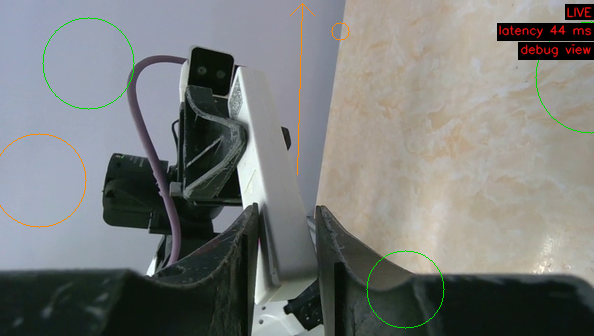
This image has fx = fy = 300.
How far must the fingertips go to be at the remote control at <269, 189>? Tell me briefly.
Looks like 1.5 centimeters.

